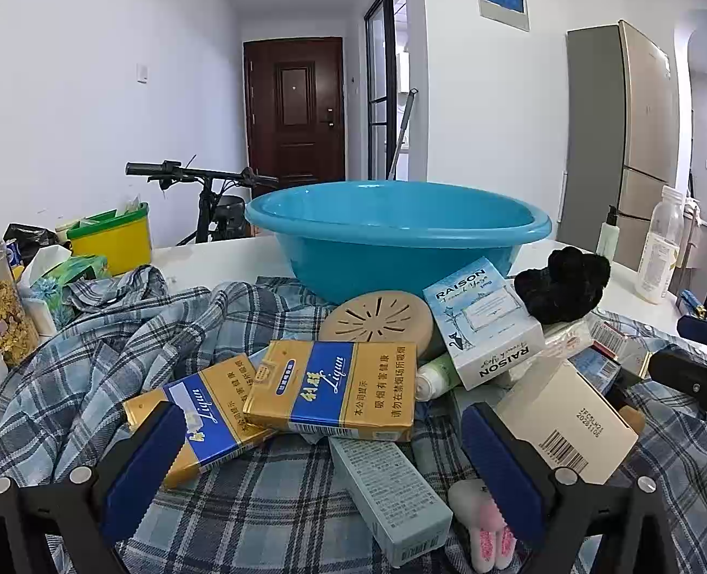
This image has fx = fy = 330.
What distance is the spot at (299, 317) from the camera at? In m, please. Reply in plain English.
Its depth is about 0.305 m.
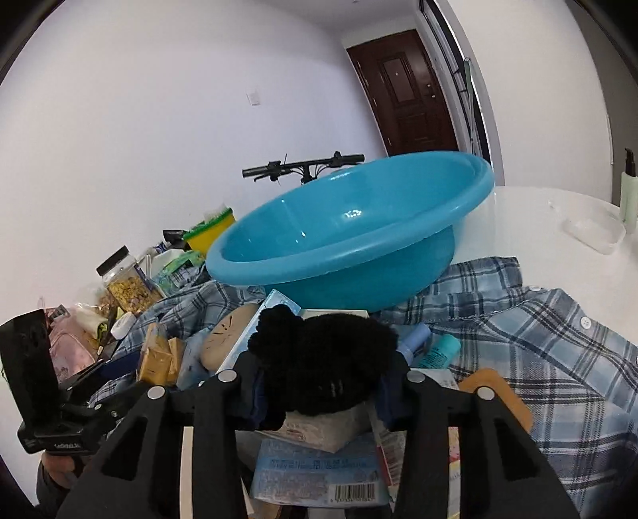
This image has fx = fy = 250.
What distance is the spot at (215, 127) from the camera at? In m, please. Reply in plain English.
Its depth is about 0.955 m.
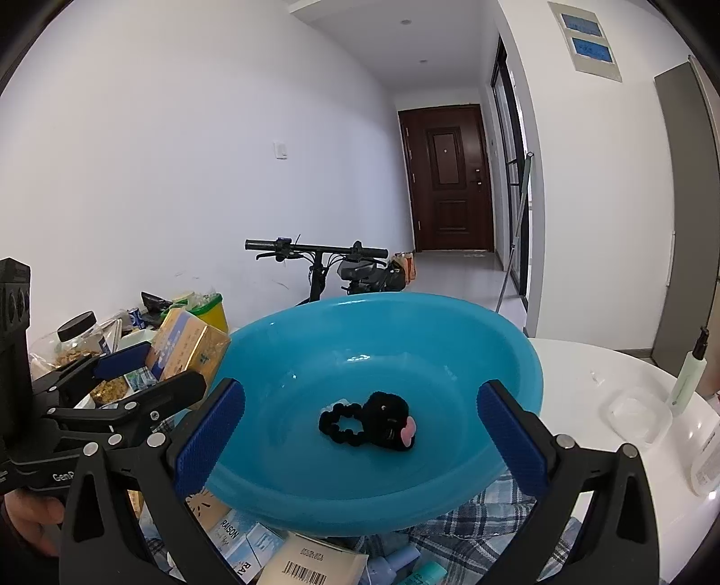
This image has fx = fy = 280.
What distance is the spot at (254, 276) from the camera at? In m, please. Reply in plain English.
Its depth is about 1.150 m.
